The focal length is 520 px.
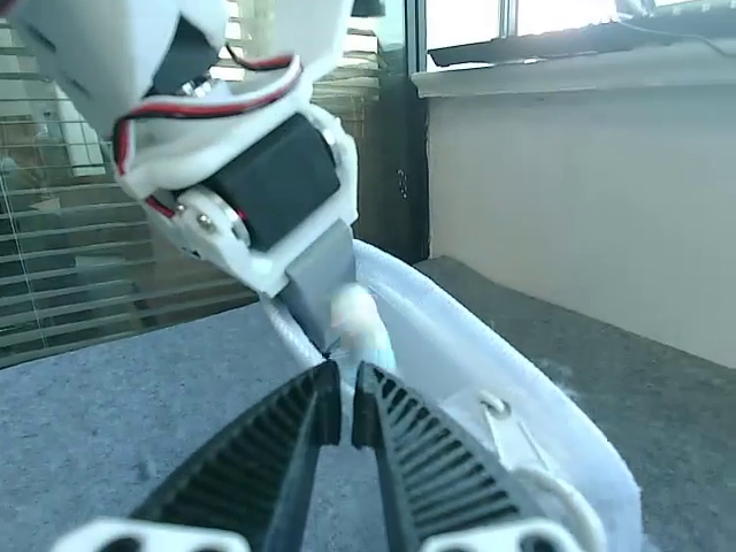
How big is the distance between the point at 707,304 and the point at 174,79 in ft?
1.56

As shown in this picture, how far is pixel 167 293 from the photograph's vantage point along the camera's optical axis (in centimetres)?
64.9

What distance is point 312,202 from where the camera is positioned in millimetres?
151

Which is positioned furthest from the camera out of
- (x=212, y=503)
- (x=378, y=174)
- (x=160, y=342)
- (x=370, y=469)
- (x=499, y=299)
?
(x=378, y=174)

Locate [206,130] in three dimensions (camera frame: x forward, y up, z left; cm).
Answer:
(12.9, 3.6, 4.3)

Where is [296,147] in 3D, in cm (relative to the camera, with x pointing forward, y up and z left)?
(14.0, 3.5, 2.3)

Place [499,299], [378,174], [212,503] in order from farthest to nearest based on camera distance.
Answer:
1. [378,174]
2. [499,299]
3. [212,503]

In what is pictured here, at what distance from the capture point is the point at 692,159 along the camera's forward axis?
438mm

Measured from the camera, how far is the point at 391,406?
0.361ft

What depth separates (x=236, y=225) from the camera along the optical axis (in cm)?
13.7

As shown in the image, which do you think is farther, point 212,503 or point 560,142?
point 560,142

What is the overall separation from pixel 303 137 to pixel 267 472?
8.8 centimetres

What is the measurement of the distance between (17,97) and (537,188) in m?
0.56

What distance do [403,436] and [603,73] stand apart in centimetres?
45.3

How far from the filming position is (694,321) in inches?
18.55

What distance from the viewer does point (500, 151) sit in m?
0.61

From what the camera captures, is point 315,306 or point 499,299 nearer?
point 315,306

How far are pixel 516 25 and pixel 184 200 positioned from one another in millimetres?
733

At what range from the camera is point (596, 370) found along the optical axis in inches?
18.03

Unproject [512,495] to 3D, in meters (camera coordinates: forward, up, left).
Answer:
(0.085, -0.036, -0.021)

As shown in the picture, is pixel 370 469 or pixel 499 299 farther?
pixel 499 299

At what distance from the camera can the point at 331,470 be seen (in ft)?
1.12

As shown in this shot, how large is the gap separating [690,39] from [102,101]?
0.41m
